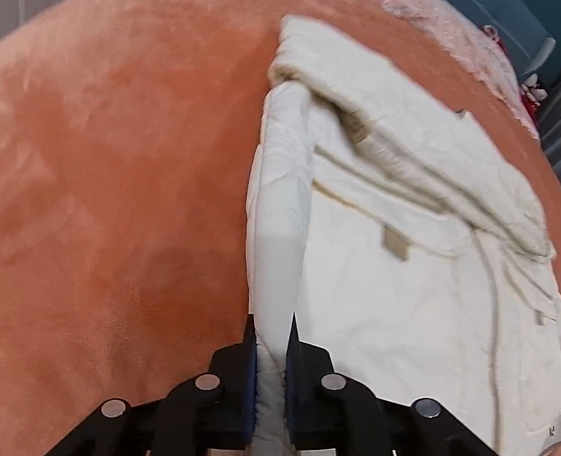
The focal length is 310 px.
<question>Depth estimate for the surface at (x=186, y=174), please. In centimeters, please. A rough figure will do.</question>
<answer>I'd say 19 centimeters.</answer>
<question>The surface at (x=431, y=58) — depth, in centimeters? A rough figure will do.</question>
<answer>I'd say 76 centimeters.</answer>
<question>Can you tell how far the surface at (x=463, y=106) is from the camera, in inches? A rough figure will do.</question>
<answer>Around 24 inches.</answer>
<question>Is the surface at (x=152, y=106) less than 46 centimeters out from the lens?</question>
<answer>yes</answer>
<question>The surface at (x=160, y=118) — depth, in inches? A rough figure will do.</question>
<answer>That's 8 inches.</answer>
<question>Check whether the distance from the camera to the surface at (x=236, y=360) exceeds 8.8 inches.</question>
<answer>no</answer>
